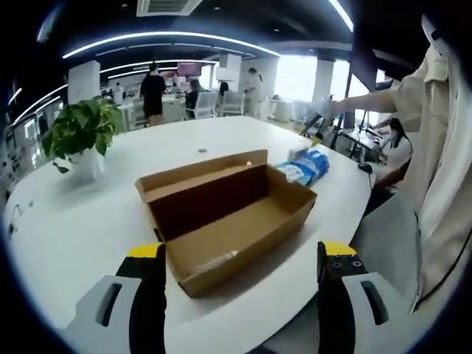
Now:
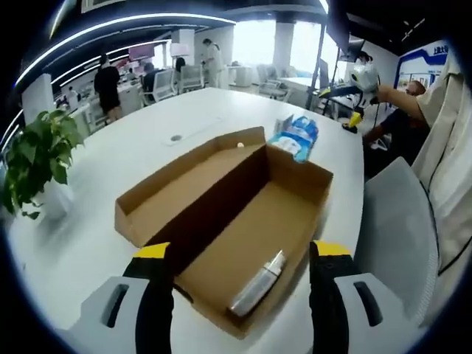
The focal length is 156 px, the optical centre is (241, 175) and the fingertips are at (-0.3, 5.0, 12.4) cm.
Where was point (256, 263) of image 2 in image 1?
[226, 249]
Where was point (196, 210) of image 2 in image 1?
[194, 194]
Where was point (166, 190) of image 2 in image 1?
[179, 183]
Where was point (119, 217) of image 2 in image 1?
[139, 190]
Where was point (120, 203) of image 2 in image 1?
[142, 181]
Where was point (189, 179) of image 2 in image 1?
[198, 180]
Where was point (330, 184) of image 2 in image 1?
[310, 202]
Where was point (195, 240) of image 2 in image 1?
[187, 220]
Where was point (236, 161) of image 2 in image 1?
[235, 171]
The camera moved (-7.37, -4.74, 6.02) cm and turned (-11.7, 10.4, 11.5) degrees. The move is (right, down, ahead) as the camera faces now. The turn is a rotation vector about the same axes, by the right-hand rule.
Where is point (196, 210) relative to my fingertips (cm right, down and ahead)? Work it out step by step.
Same point in image 1: (194, 194)
Lens distortion: small
With the camera's turn undone = (194, 194) rotated by (11.7, -10.4, -11.5) degrees = (164, 175)
Parallax in y = 175 - 210 = -35 px
Pixels from centre = 175 - 175 = 0 px
Depth = (focal length · move down - pixels from centre · move ahead) / parallax = (156 · (-4.74) - 0 · 6.02) / (-35) = (-739.44 - 0) / (-35) = -739.44 / (-35) = 21.1 cm
Right of the camera ≈ -6.4 cm
Down from the camera ≈ 4.9 cm
From the fingertips = (right, down, depth) - fingertips = (-6.4, 4.9, 21.1) - (-0.3, 5.0, 12.4) = (-6.1, -0.1, 8.7) cm
Between the fingers? no
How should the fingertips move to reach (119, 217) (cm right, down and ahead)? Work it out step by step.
Same point in image 1: (139, 190)
Lens distortion: too large to triangulate
Estimated depth ≈ 17.3 cm
Right of the camera ≈ -18.1 cm
Down from the camera ≈ 6.3 cm
From the fingertips = (right, down, depth) - fingertips = (-18.1, 6.3, 17.3) - (-0.3, 5.0, 12.4) = (-17.8, 1.3, 4.9) cm
Between the fingers? no
